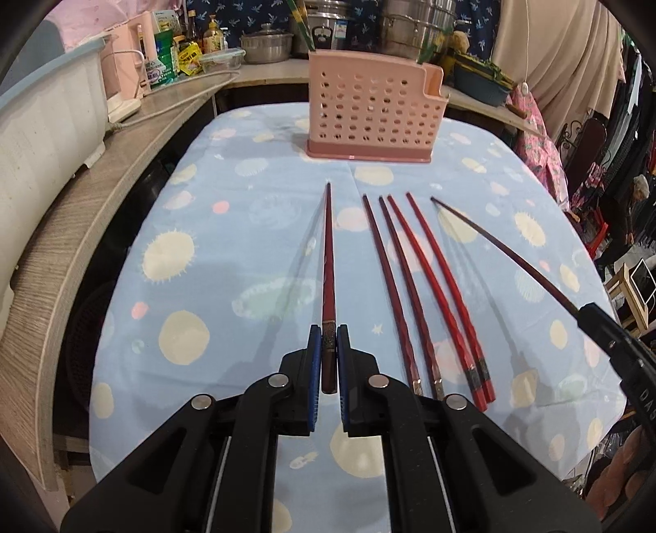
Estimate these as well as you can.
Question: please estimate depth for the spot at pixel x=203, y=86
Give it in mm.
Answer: 387 mm

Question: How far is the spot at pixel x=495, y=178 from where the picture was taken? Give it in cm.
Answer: 34 cm

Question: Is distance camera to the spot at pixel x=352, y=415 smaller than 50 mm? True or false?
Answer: false

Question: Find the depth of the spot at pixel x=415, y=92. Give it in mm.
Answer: 244 mm

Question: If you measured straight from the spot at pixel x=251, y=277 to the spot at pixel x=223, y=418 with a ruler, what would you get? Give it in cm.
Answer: 16 cm

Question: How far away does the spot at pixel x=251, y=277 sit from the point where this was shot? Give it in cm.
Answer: 21 cm

